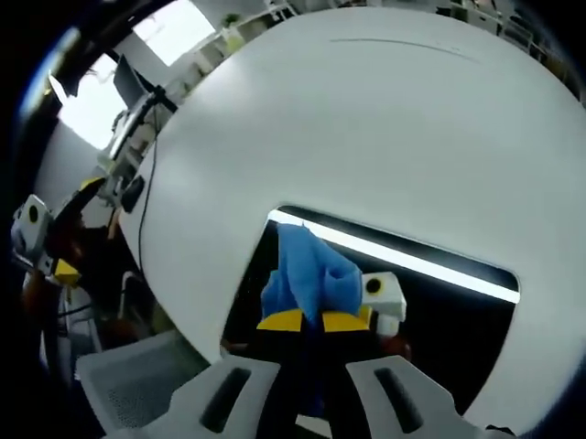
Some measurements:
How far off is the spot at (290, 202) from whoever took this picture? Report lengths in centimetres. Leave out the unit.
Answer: 17.1
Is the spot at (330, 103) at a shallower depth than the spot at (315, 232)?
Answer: no
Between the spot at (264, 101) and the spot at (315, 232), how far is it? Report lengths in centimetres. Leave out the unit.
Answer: 23.2
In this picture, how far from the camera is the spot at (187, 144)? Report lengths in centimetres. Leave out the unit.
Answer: 29.7
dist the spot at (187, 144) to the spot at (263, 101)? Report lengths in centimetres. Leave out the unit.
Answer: 16.9
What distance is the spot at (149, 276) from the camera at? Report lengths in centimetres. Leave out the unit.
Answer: 22.6
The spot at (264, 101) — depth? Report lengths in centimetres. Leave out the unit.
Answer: 25.1
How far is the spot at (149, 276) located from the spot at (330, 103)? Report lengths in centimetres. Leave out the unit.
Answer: 36.0
